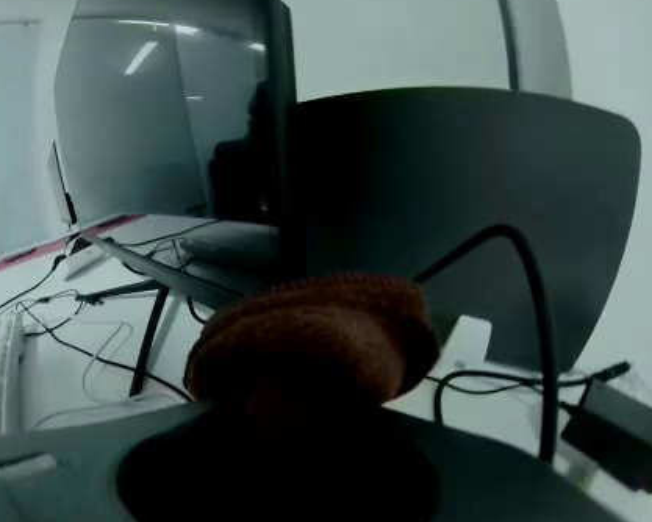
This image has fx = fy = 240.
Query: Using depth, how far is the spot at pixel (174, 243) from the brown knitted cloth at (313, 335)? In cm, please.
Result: about 11.1 centimetres
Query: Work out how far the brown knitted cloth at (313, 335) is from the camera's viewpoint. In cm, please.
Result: about 7.8 centimetres
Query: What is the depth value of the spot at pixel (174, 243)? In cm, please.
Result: about 12.9 centimetres
